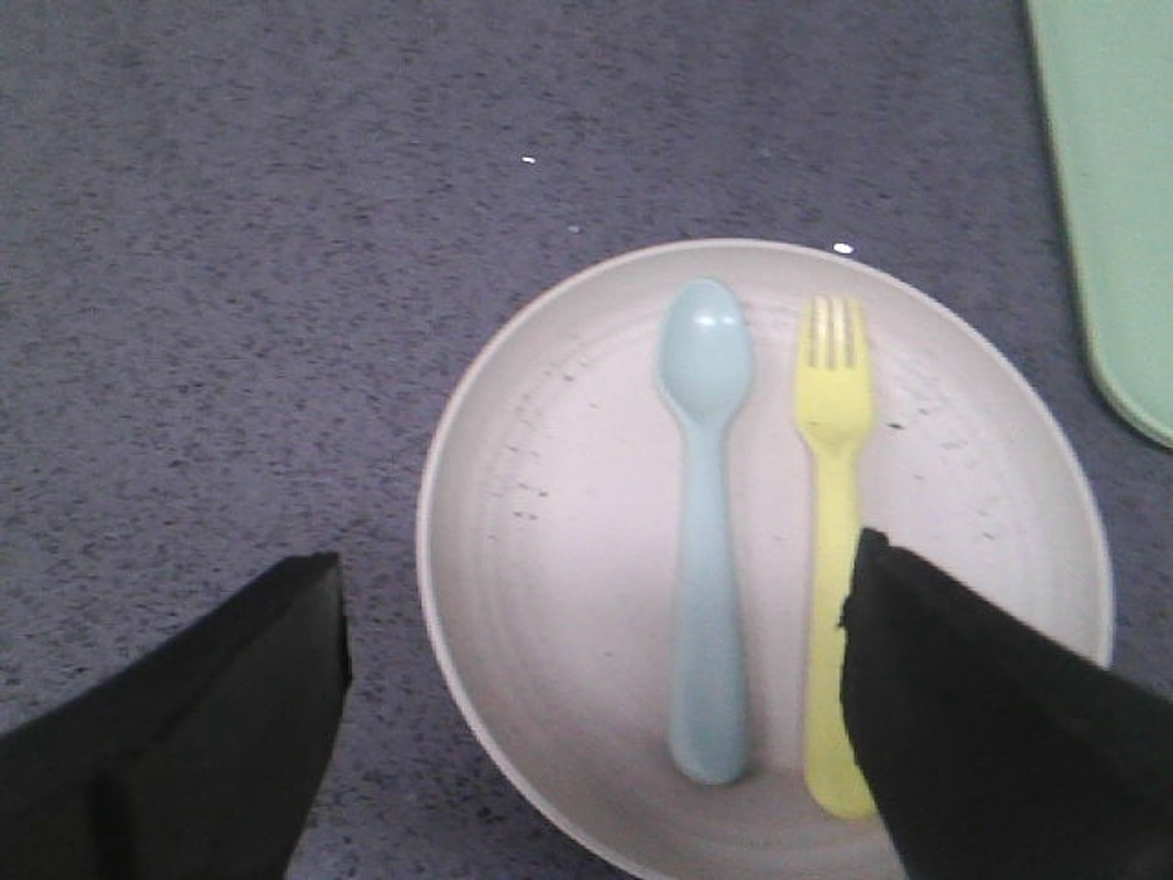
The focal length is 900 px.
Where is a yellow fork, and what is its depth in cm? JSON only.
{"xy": [834, 532], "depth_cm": 27.9}
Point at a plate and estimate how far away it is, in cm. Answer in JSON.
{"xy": [550, 550], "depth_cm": 29.0}
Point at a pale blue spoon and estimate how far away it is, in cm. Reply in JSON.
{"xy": [706, 532], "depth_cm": 28.6}
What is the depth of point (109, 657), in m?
0.278
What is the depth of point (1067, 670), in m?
0.079
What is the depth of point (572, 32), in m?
0.392
